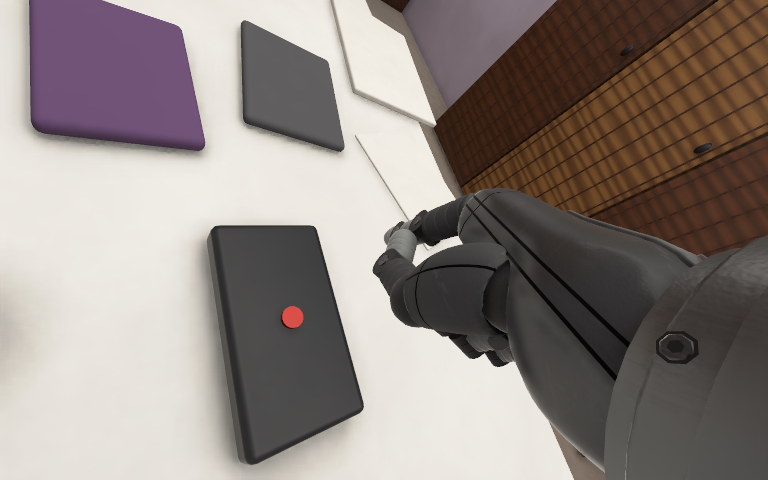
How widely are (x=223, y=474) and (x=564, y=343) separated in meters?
0.321

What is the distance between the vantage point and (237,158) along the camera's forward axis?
0.405 m

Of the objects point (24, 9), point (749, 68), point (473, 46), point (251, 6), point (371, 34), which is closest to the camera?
point (24, 9)

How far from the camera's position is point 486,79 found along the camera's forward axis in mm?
2073

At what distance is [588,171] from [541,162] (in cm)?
25.5

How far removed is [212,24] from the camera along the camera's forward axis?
485mm

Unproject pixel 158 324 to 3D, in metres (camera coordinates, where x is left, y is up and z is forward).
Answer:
(0.202, -0.076, 0.280)

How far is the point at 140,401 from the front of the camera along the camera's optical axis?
0.824ft

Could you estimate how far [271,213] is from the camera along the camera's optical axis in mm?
399

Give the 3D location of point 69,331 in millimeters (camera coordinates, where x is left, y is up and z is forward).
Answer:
(247, -72, 245)

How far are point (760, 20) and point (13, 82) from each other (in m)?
2.134

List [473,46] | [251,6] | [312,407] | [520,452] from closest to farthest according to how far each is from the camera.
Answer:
[312,407] < [520,452] < [251,6] < [473,46]

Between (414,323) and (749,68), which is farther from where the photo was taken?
(749,68)

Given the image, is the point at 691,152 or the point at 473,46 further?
the point at 473,46

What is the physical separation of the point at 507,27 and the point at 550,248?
2.957 m

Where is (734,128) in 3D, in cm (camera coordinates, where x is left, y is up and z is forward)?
(-141.6, 45.0, 126.1)

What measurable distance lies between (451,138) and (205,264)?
2225 millimetres

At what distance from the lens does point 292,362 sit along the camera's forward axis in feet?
0.984

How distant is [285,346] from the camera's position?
0.303 meters

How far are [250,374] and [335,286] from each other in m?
0.155

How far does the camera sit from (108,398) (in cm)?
24.1

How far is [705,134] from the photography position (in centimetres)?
132.3

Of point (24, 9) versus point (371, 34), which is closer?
point (24, 9)
